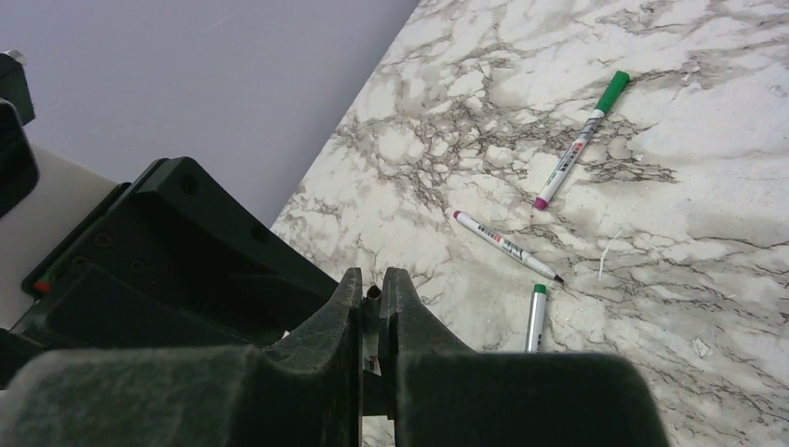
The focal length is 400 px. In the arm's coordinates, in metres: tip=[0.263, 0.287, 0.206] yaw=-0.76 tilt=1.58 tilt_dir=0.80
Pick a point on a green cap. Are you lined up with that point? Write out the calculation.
Green cap: at (620, 79)
Spot straight below the gripper: (575, 398)
Error right in the image ≈ 0.121 m
Error up in the image ≈ 0.233 m
Image right, in the arm's axes = (cos(yaw), sin(yaw)) = (cos(-0.76), sin(-0.76)) = (0.725, -0.689)
Image up, in the arm's axes = (-sin(yaw), cos(yaw)) = (0.689, 0.725)
Move = error right × image right + error up × image up = 0.121 × (0.725, -0.689) + 0.233 × (0.689, 0.725) = (0.248, 0.086) m
New position = tip + move = (0.263, 0.287) + (0.248, 0.086) = (0.511, 0.373) m
Distance to move = √(0.248² + 0.086²) = 0.262 m
Lined up (within 0.02 m)? 0.262 ≥ 0.02, so no
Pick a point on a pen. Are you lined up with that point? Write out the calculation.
Pen: at (497, 241)
Spot straight below the gripper: (575, 398)
Error right in the image ≈ -0.023 m
Error up in the image ≈ 0.135 m
Image right, in the arm's axes = (cos(yaw), sin(yaw)) = (cos(-0.76), sin(-0.76)) = (0.725, -0.689)
Image up, in the arm's axes = (-sin(yaw), cos(yaw)) = (0.689, 0.725)
Move = error right × image right + error up × image up = -0.023 × (0.725, -0.689) + 0.135 × (0.689, 0.725) = (0.076, 0.114) m
New position = tip + move = (0.263, 0.287) + (0.076, 0.114) = (0.339, 0.401) m
Distance to move = √(0.076² + 0.114²) = 0.137 m
Lined up (within 0.02 m)? 0.137 ≥ 0.02, so no
